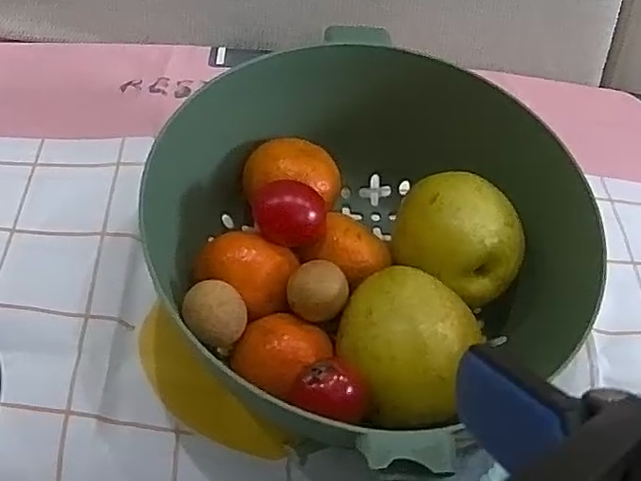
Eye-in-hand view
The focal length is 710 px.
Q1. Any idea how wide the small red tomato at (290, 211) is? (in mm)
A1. Looks like 32 millimeters.

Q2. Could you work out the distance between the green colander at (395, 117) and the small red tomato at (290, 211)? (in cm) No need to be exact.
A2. It's about 9 centimeters.

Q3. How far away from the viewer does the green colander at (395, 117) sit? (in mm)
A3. I'd say 353 millimeters.

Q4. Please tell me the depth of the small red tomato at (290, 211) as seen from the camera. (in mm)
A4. About 305 millimeters from the camera.

